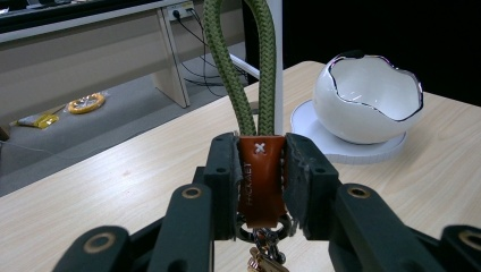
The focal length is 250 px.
Side to side, the width of the bowl is about 5 inches.
